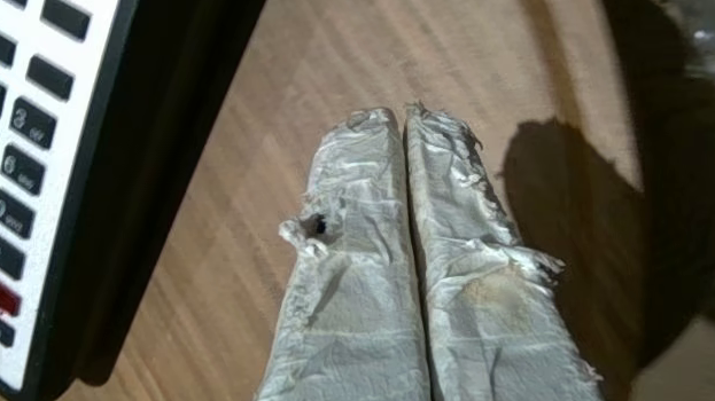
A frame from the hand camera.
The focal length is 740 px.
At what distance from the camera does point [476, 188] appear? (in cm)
9.9 cm

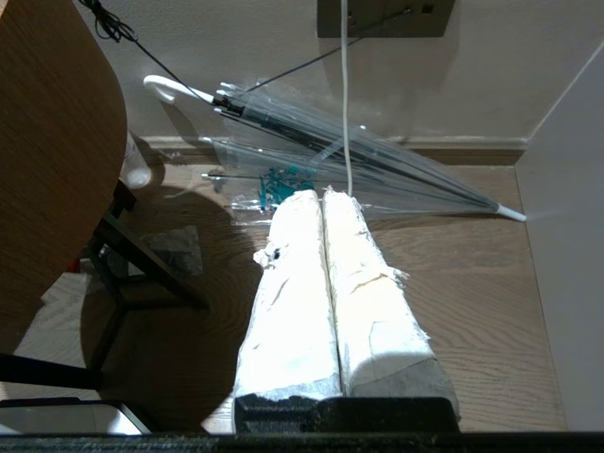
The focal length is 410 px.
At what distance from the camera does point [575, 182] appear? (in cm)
63.7 cm

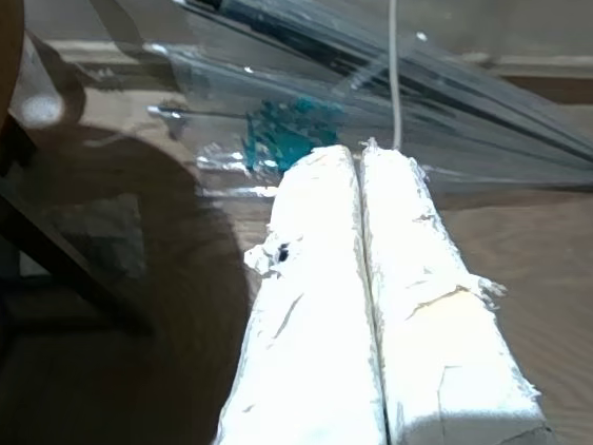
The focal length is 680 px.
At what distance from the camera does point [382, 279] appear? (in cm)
9.1 cm

